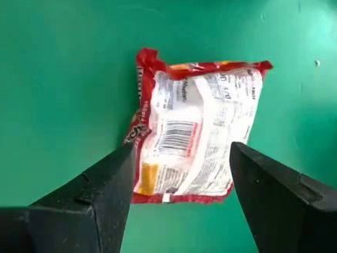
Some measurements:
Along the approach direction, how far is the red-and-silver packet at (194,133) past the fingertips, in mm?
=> Something like 78 mm.
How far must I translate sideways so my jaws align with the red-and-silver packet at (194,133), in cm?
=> Close to 1.2 cm to the right.
